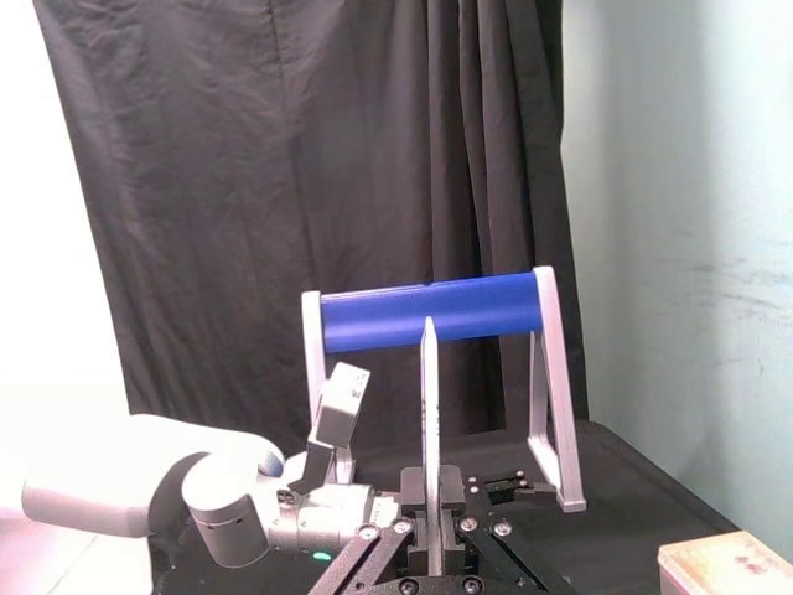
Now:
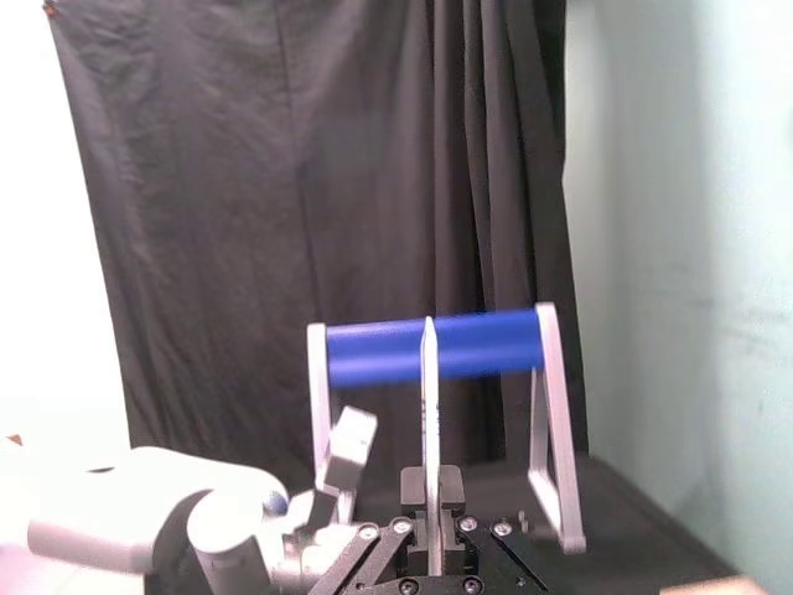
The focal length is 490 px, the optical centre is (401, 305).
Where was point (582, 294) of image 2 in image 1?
[582, 265]
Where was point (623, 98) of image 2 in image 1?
[622, 61]
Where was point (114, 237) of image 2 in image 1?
[108, 217]
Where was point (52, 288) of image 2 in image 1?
[47, 270]
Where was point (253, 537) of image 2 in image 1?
[248, 496]
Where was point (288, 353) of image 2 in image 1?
[286, 330]
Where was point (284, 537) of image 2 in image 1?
[279, 494]
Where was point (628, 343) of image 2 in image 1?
[628, 313]
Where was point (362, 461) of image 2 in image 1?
[354, 412]
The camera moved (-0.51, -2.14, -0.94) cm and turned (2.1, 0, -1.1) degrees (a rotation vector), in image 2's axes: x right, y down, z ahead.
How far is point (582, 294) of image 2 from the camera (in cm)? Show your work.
Match in image 1: (582, 265)
Lens distortion: small
Without the rotation = (582, 265) rotated by (-2.1, 0, 1.1) degrees = (582, 287)
Disparity in y = 287 − 294 = -7 px, too small to triangulate
Depth ≈ 135.3 cm
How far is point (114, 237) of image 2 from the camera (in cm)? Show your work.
Match in image 1: (108, 217)
Lens distortion: small
Without the rotation = (108, 217) rotated by (-2.1, 0, 1.1) degrees = (111, 230)
Disparity in y = 230 − 237 = -7 px, too small to triangulate
Depth ≈ 143.5 cm
